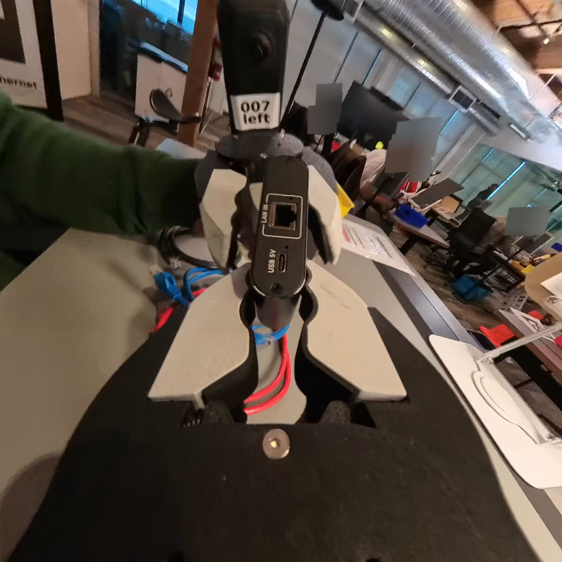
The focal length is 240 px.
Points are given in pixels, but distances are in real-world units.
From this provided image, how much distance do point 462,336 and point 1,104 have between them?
0.791 metres

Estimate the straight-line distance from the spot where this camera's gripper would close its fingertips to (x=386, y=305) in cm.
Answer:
39.8

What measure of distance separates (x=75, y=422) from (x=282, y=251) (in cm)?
19.0

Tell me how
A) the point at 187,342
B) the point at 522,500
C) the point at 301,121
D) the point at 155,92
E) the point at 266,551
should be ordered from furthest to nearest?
1. the point at 301,121
2. the point at 155,92
3. the point at 522,500
4. the point at 187,342
5. the point at 266,551

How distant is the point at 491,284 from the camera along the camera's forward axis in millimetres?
4302

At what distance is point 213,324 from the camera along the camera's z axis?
0.281 ft

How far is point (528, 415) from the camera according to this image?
40.0cm

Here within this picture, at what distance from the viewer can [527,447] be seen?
1.110ft

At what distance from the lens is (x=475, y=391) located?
0.383 metres

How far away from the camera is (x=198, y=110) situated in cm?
244.7

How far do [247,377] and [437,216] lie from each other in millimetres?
5445

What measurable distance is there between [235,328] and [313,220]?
9.7cm

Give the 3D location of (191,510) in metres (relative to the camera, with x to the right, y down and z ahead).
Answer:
(-0.016, 0.040, 0.041)

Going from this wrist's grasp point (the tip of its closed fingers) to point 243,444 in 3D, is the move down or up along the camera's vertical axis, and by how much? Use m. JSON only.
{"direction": "down", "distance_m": 0.043}

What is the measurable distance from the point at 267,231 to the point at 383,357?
0.065 metres

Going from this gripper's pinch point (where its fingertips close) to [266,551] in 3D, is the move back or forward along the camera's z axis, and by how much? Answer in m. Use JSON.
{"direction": "back", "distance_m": 0.107}

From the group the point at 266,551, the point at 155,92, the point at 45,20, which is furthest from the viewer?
the point at 155,92

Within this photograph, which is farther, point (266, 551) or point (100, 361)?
point (100, 361)

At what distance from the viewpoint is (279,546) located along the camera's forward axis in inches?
1.48

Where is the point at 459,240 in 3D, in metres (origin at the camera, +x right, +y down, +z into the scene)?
(2.653, -0.601, 3.494)

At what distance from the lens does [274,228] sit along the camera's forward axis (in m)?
0.101

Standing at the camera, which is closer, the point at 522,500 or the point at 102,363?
the point at 102,363

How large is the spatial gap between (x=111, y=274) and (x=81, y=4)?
416.7 centimetres

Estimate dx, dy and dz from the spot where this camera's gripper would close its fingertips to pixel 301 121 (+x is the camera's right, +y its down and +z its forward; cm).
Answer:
(30.2, -234.1, 333.7)

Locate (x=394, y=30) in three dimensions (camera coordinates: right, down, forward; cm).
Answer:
(236.0, -522.4, 491.9)

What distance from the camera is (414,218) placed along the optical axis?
7.889ft

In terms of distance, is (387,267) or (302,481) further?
(387,267)
